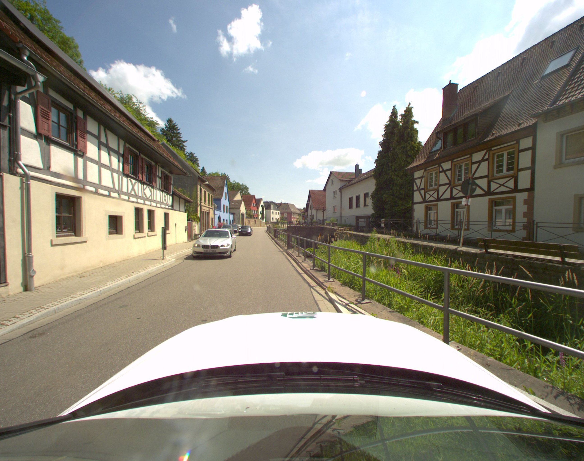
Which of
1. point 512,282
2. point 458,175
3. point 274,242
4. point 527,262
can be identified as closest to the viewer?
point 527,262

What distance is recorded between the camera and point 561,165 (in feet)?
32.0

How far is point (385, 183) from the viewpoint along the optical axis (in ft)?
73.9

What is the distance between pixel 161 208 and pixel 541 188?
20788mm

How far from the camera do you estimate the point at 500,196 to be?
1211 centimetres

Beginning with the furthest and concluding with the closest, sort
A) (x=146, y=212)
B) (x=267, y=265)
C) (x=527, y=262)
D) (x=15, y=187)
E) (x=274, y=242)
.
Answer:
(x=274, y=242), (x=146, y=212), (x=267, y=265), (x=527, y=262), (x=15, y=187)

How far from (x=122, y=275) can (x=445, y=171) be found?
1900 cm

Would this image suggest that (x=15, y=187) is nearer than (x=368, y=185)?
Yes

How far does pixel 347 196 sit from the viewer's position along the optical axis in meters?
34.9

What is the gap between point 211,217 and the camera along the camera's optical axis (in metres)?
33.7

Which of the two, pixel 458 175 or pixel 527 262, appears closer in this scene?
pixel 527 262

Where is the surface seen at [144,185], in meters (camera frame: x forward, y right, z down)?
(11.54, -7.98, -2.30)

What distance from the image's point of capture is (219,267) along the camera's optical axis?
27.8ft

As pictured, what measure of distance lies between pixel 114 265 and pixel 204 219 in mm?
22940

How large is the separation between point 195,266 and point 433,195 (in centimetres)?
1677

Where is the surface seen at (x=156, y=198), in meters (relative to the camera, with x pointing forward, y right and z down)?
(13.25, -8.44, -1.86)

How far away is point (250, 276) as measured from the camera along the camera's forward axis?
22.9 feet

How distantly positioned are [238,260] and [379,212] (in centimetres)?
1745

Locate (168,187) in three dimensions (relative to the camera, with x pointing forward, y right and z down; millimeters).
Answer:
(15138, -8864, -2876)

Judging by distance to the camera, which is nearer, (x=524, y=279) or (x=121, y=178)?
(x=524, y=279)

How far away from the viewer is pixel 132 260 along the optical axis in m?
9.19

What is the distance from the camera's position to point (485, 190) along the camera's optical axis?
1286 cm

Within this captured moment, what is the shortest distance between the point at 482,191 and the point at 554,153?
131 inches
